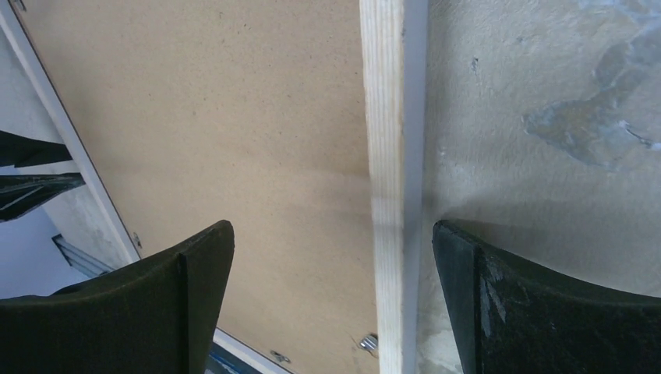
<question>What's the camera depth reading for the spot at column 471, row 47? A rough figure will do.</question>
<answer>110 mm</answer>
<question>Work out how far the spot at column 278, row 175 is from the camera's viewpoint. A rough figure will do.</question>
<answer>193 mm</answer>
<question>Work out how far the spot at column 457, row 136 is from the camera's viewpoint. A rough figure will do.</question>
<answer>127 mm</answer>
<question>I need the actual distance from the spot at column 266, row 32 to the spot at column 471, row 47, not the on-screen one. A rough figure will do.</question>
<answer>89 mm</answer>
<question>What distance separates the spot at column 179, row 96 from the camera? A rough figure will do.</question>
<answer>210 mm</answer>
